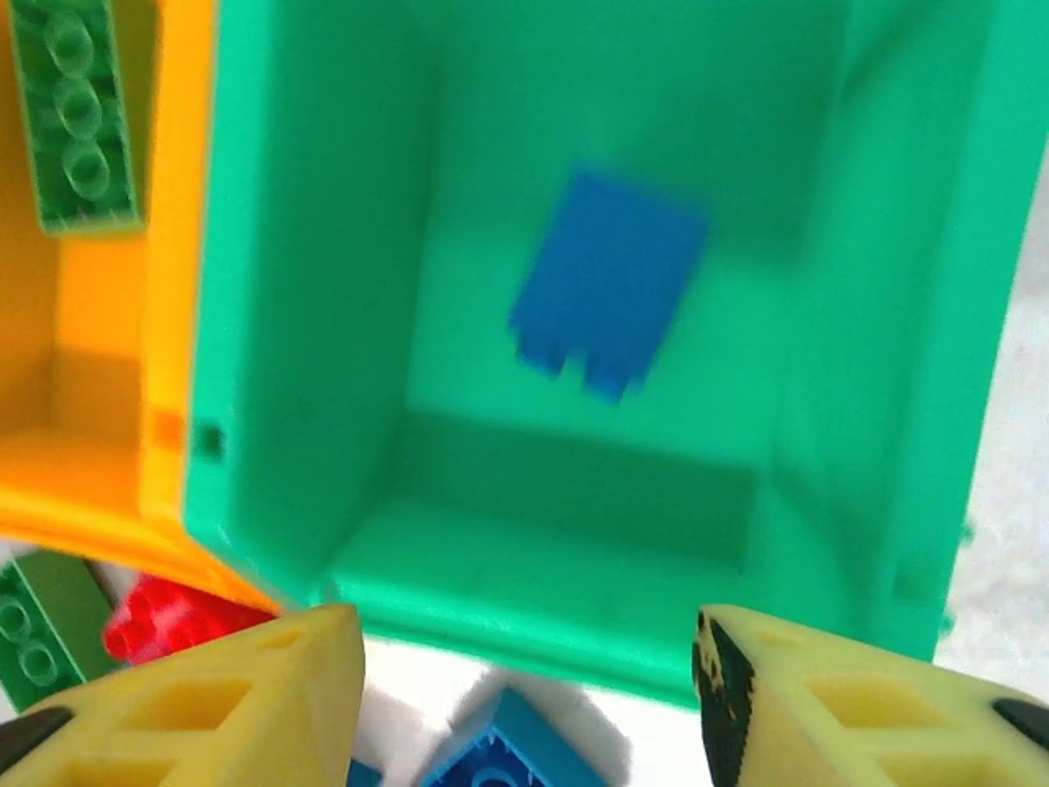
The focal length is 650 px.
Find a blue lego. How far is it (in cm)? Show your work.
Position in the image: (602, 294)
Opposite edges: (574, 355), (647, 192)
Span in the image = √((647 - 574)² + (355 - 192)²) = 179 px
True span ≈ 3.7 cm
Depth = focal length × true span / span in the image = 650 × 3.7 / 179 = 13.4 cm
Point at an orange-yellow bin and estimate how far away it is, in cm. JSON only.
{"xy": [95, 312], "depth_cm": 20.0}
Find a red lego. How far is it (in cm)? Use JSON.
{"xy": [161, 618], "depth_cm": 19.0}
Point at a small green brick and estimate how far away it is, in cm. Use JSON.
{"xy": [82, 50], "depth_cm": 17.3}
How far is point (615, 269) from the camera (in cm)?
13.5
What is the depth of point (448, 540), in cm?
16.3
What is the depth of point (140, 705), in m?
0.066
